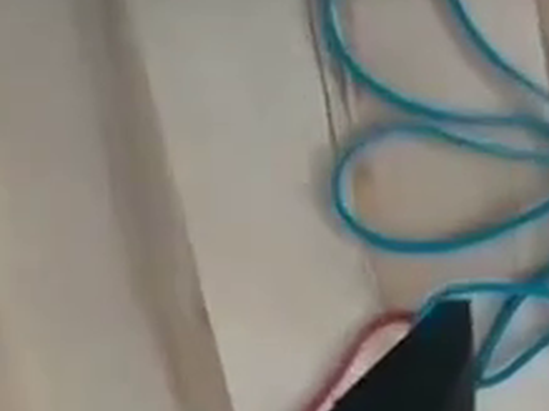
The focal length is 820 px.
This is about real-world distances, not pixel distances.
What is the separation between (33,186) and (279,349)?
6.5cm

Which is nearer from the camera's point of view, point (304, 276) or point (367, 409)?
point (367, 409)

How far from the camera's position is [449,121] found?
18.1cm

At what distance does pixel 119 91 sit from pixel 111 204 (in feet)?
0.08

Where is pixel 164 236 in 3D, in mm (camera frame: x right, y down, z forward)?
(-23, 7, 193)

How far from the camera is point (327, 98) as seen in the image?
18.4 centimetres

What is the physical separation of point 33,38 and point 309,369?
94 millimetres

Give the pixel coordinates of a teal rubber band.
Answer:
[490,181]

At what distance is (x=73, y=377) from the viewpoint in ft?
0.66

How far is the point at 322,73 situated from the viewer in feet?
0.60

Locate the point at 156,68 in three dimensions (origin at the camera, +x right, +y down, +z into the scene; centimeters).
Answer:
(-2.4, -3.0, 18.8)

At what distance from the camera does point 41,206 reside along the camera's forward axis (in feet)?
0.64

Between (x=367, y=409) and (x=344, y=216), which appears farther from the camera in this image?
(x=344, y=216)

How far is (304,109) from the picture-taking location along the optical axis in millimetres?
185

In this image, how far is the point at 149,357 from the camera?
19.7 centimetres

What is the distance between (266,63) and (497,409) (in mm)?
96

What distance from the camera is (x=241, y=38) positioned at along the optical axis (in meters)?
0.18

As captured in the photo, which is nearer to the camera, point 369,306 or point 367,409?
point 367,409
